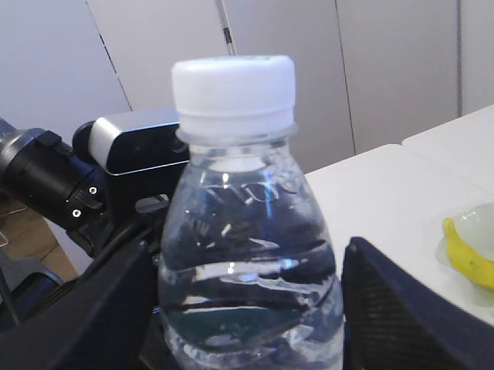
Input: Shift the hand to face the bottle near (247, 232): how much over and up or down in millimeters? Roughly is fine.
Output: 1 millimeter right / 15 millimeters up
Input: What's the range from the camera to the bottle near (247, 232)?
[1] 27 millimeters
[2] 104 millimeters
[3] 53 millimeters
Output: 2
